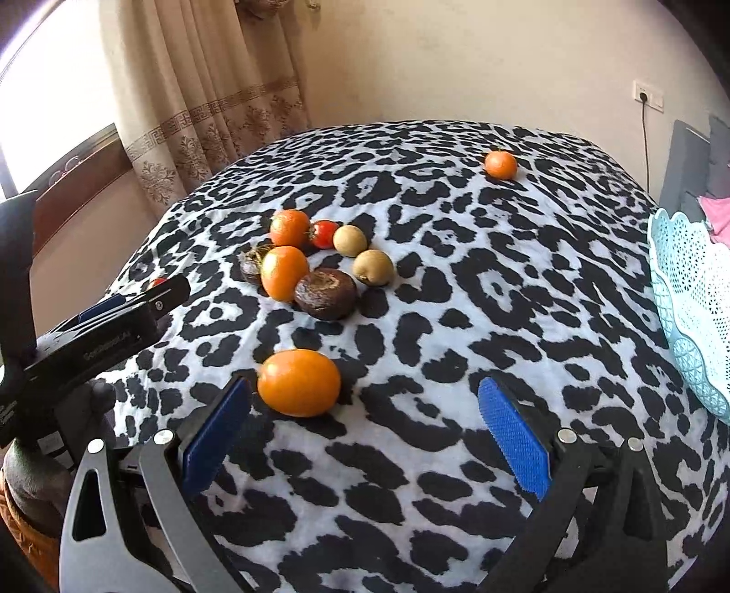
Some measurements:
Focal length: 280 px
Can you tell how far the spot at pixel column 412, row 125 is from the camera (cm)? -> I'd say 44.2 cm.
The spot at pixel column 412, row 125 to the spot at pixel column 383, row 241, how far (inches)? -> approx 13.6 in
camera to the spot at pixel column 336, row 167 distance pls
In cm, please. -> Approximately 35.2 cm.
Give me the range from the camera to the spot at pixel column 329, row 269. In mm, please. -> About 199 mm from the camera.
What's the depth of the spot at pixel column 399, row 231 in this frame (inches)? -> Roughly 9.7 in from the viewpoint.
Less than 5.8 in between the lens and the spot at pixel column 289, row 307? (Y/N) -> N
